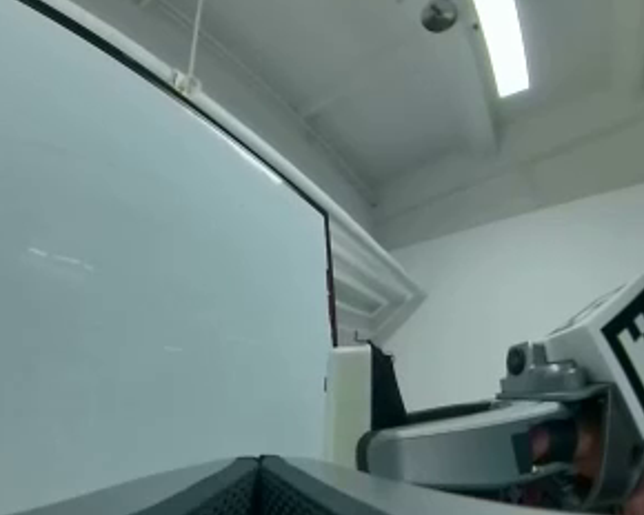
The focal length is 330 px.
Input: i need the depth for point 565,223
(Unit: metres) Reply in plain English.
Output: The estimated depth of point 565,223 from the camera is 2.56 m.
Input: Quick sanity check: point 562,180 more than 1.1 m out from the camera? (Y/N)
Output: Y.
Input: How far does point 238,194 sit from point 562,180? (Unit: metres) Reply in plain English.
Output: Point 562,180 and point 238,194 sit about 3.11 m from each other.
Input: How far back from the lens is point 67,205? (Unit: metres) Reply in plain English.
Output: The distance between the lens and point 67,205 is 0.29 m.
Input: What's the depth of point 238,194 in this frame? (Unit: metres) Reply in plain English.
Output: The estimated depth of point 238,194 from the camera is 0.58 m.
